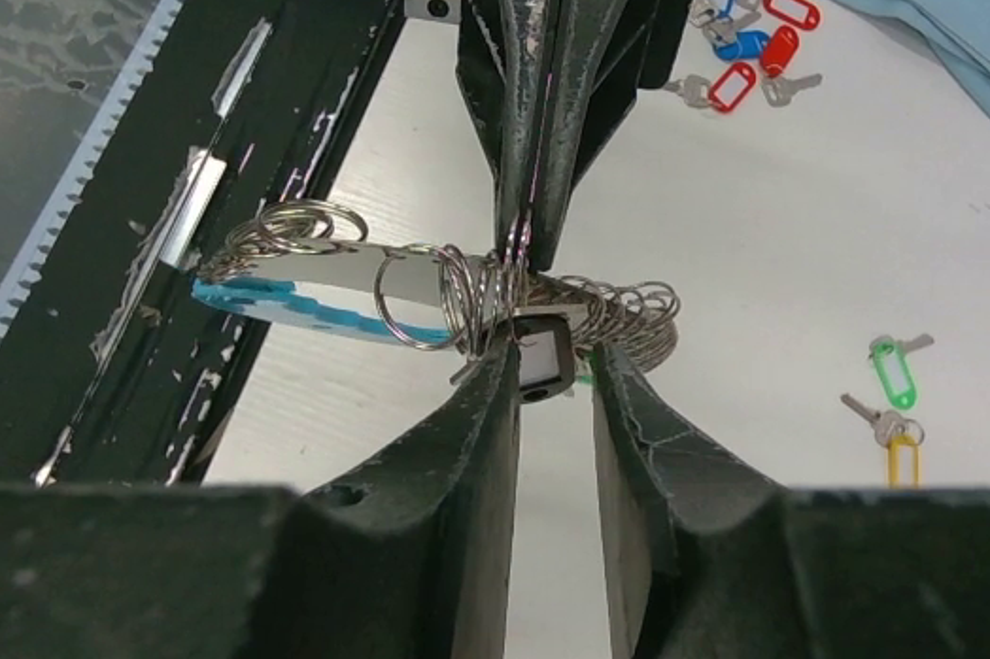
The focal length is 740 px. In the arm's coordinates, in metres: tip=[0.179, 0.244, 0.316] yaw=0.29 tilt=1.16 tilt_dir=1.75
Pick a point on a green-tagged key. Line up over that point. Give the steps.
Green-tagged key: at (888, 354)
Where the gripper would land: (543, 364)
Gap right in the picture ≈ 0.312 m
Gap up in the picture ≈ 0.052 m
Picture right, in the arm's axes = (cos(yaw), sin(yaw)) = (cos(0.29), sin(0.29)) = (0.958, 0.286)
Picture up, in the arm's axes = (-sin(yaw), cos(yaw)) = (-0.286, 0.958)
Move = gap right × picture right + gap up × picture up = 0.312 × (0.958, 0.286) + 0.052 × (-0.286, 0.958) = (0.284, 0.139) m
New position = tip + move = (0.179, 0.244) + (0.284, 0.139) = (0.463, 0.383) m
Distance to move = √(0.284² + 0.139²) = 0.316 m
Lined up to begin with (within 0.02 m)? 0.316 ≥ 0.02, so no
